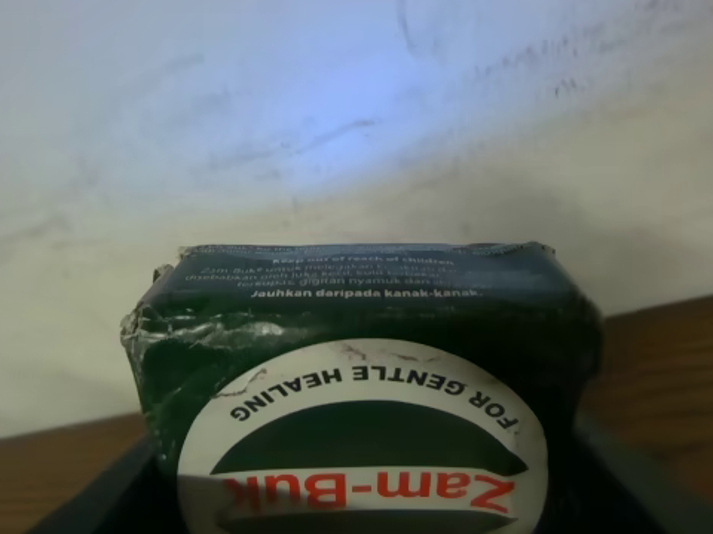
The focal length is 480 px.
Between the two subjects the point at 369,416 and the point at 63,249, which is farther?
the point at 63,249

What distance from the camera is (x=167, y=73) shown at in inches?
5.93

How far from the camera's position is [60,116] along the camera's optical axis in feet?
0.521

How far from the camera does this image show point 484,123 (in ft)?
0.526

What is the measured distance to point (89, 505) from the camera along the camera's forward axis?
0.198ft

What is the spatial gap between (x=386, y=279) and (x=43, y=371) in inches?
10.98

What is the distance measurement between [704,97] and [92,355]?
0.292 metres

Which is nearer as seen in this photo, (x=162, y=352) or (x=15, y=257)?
(x=162, y=352)

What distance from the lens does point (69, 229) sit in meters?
0.194

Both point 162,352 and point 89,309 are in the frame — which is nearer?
point 162,352

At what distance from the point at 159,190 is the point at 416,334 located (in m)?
0.150

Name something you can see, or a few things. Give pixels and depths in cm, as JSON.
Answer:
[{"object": "dark green Zam-Buk box", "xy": [367, 370], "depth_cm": 6.2}]

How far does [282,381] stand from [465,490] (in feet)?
0.098

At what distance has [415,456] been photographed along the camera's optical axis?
6.5 centimetres

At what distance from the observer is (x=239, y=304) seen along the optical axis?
62 mm

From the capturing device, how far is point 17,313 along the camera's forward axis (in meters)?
0.233

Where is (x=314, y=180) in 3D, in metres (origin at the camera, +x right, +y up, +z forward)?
(-0.016, 0.032, 0.177)

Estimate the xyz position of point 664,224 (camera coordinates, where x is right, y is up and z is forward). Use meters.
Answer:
(0.122, 0.017, 0.191)
